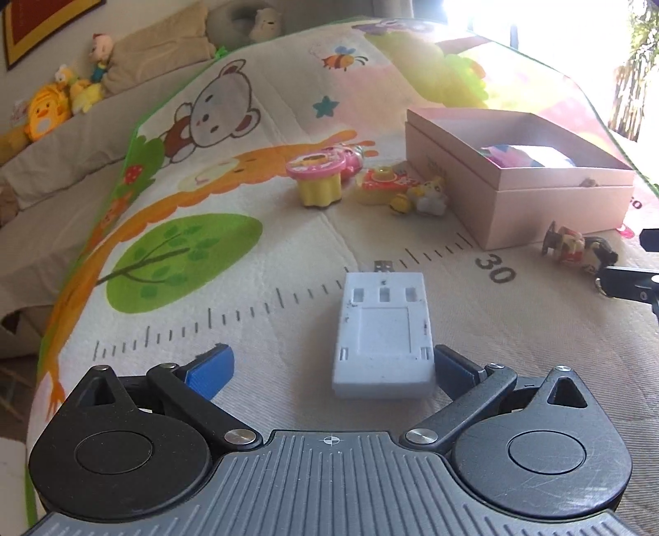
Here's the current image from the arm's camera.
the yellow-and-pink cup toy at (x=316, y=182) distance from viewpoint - 272 mm
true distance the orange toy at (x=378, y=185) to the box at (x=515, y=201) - 127 mm
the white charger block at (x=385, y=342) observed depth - 139 mm
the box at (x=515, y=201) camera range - 192 mm
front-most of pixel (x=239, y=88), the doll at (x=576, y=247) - the doll at (x=576, y=247)
